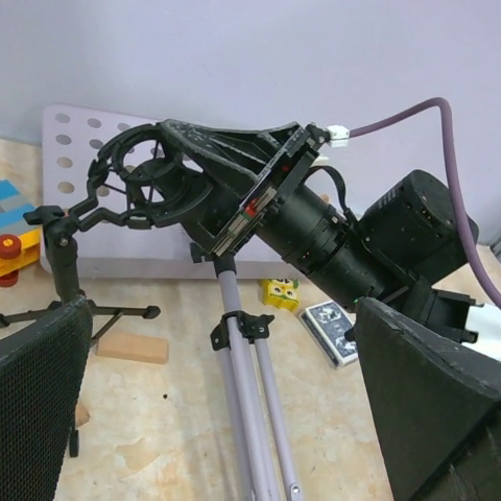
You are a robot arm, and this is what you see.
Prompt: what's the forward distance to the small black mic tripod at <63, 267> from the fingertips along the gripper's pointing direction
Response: 133 mm

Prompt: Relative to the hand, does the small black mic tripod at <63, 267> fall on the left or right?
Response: left

